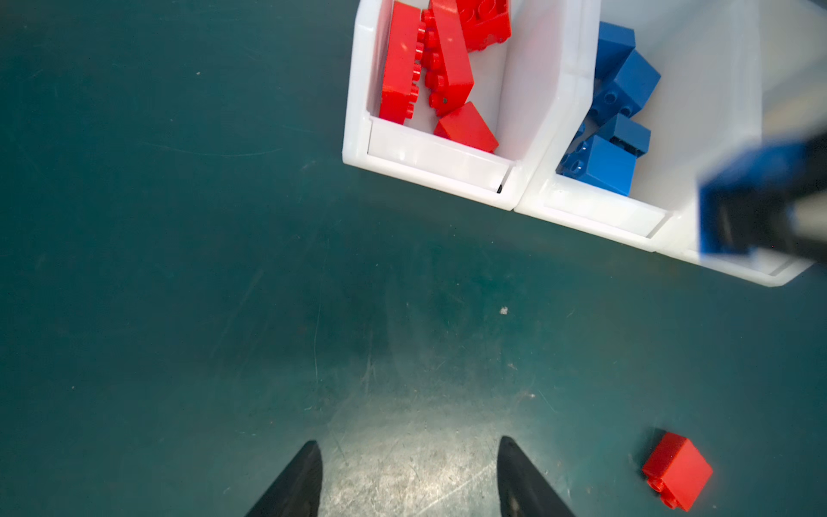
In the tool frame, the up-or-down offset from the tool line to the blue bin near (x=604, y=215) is 0.028 m up.
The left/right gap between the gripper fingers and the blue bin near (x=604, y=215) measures 0.136 m to the right.
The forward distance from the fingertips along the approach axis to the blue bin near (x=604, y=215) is 0.134 m.
